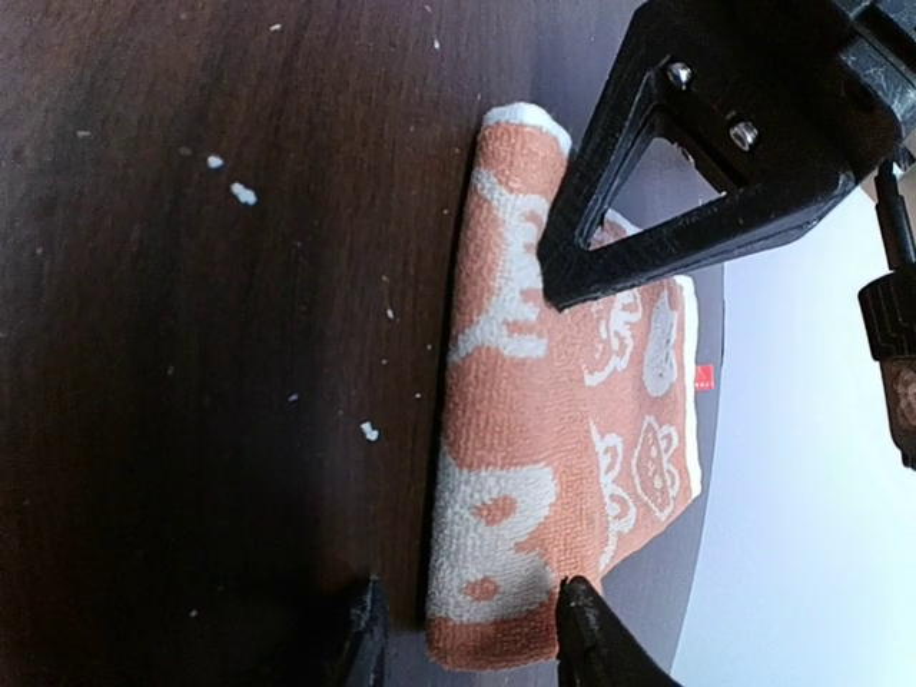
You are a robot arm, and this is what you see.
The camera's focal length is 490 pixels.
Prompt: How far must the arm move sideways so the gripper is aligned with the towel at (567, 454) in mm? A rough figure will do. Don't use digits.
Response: twenty-four millimetres right

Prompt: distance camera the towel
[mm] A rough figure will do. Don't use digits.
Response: one hundred seventeen millimetres

